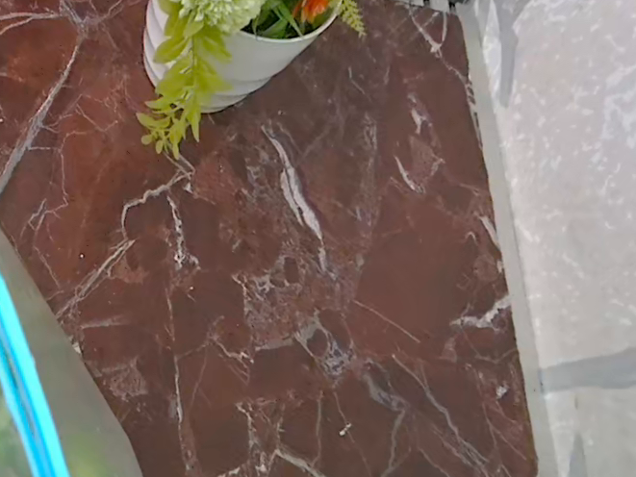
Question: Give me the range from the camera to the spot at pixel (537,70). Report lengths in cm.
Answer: 70.6 centimetres

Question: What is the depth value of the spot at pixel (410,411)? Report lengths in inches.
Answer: 21.4 inches

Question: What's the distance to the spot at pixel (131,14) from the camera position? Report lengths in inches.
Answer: 21.3 inches

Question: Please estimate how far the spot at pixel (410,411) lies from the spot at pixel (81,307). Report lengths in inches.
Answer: 10.1 inches

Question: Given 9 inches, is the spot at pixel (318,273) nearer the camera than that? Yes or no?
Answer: no

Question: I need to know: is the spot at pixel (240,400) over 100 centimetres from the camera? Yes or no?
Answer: no

